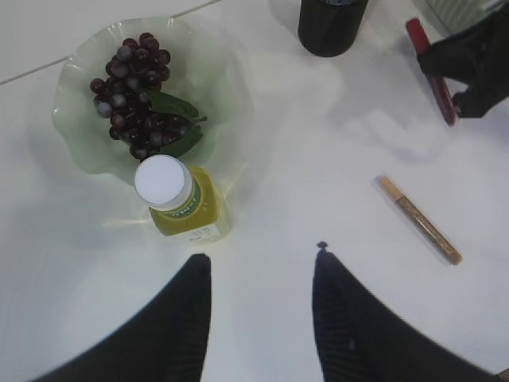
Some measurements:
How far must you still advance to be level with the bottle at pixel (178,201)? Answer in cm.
16.9
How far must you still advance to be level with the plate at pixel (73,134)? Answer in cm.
35.3
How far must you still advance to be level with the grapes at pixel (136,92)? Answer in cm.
37.3
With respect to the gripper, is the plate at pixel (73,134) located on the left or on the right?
left
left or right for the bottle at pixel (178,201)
left
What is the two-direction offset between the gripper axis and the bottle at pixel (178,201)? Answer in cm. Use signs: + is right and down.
(-6.1, 5.0)
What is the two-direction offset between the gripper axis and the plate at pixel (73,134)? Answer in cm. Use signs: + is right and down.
(-22.0, 4.8)
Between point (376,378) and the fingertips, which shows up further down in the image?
point (376,378)
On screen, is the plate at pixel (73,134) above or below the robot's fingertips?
above
